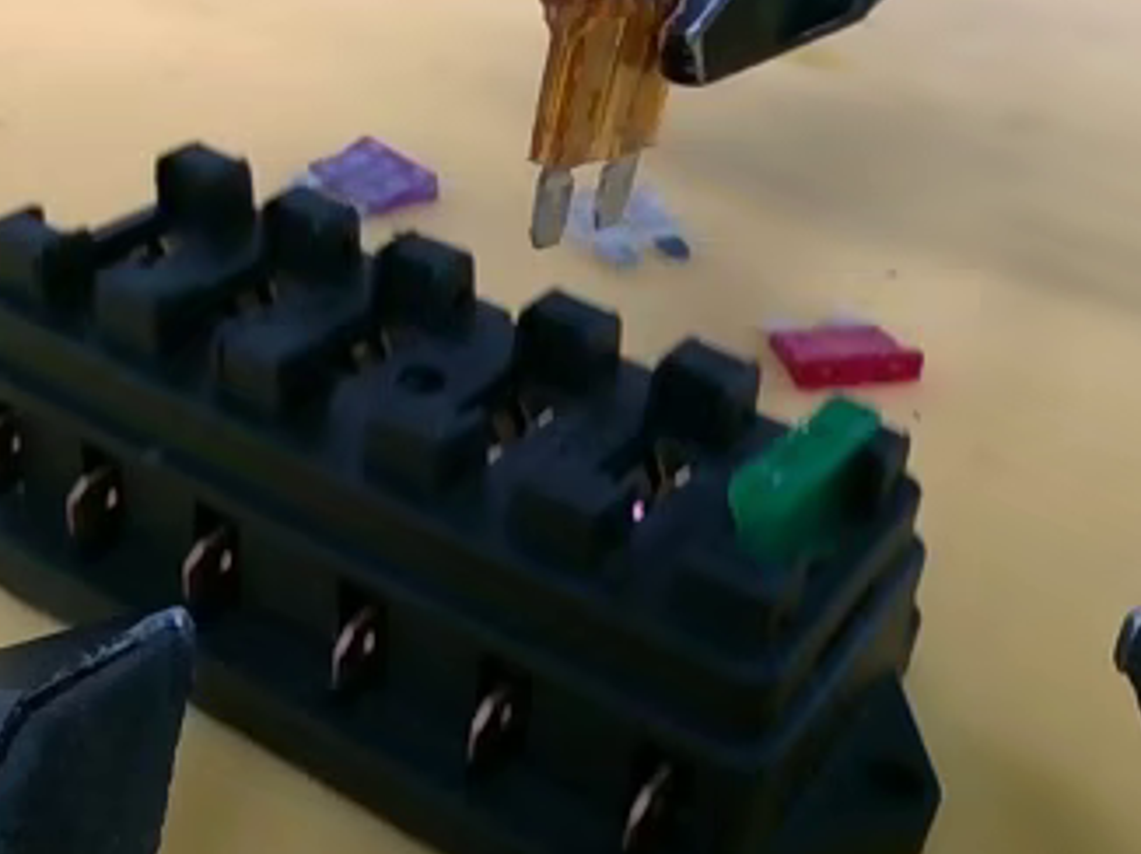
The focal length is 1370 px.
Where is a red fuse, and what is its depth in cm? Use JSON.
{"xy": [841, 358], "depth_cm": 18.7}
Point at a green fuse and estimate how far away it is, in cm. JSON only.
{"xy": [810, 467], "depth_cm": 11.0}
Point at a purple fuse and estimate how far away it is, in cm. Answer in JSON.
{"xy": [369, 176], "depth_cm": 21.6}
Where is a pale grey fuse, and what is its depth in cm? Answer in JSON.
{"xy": [642, 239], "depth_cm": 21.6}
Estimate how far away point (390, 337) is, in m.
0.139
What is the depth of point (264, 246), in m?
0.145
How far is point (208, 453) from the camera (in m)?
0.127
